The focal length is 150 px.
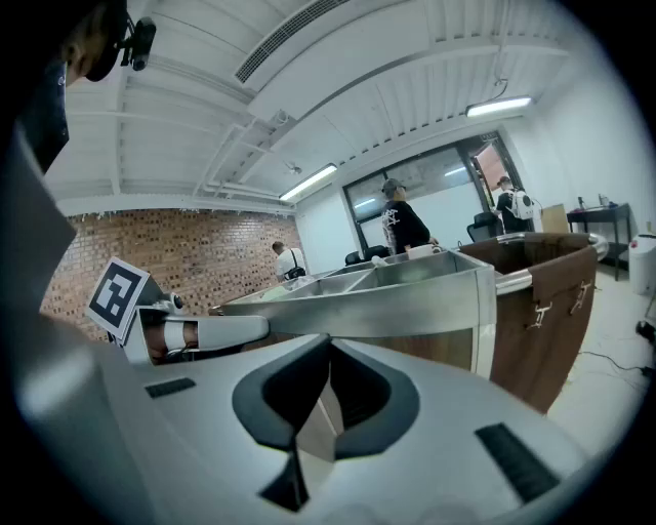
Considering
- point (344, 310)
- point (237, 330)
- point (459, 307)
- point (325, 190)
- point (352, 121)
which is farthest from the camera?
point (325, 190)

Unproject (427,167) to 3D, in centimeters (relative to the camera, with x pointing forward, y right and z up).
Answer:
(226.8, 178.7, 168.3)

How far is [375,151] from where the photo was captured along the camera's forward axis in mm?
2366

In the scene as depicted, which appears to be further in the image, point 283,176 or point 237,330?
point 283,176

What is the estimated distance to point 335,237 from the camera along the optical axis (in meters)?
3.263

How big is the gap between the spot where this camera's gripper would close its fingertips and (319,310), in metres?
0.173

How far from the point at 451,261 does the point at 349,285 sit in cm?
29.6

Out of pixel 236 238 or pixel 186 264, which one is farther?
pixel 236 238

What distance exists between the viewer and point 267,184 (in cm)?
261.9

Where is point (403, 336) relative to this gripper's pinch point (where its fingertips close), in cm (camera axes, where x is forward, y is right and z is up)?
(9.5, 11.6, -6.0)

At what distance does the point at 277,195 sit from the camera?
289.5 cm

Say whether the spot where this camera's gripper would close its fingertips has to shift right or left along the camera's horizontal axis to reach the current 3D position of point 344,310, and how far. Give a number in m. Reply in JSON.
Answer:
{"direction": "right", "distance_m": 0.033}

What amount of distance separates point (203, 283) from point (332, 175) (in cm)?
297.8

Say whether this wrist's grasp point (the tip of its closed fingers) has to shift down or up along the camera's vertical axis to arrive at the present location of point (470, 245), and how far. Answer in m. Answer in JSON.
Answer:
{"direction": "up", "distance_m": 0.106}

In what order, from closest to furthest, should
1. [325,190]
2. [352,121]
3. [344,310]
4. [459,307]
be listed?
1. [459,307]
2. [344,310]
3. [352,121]
4. [325,190]

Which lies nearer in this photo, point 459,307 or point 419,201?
point 459,307

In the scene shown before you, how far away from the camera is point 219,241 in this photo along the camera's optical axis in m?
2.183

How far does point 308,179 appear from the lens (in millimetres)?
2253

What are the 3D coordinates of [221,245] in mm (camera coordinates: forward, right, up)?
(2205, -1750, 239)

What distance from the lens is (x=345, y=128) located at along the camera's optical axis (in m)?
1.771

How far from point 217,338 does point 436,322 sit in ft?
0.841

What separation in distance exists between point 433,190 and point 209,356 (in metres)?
3.249

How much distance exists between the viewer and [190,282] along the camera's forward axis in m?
1.713

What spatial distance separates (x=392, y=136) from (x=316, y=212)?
2.143 m

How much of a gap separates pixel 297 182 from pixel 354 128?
1560mm

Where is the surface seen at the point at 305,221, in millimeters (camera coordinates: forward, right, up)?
(3587, -561, 914)

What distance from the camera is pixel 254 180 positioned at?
2389 millimetres
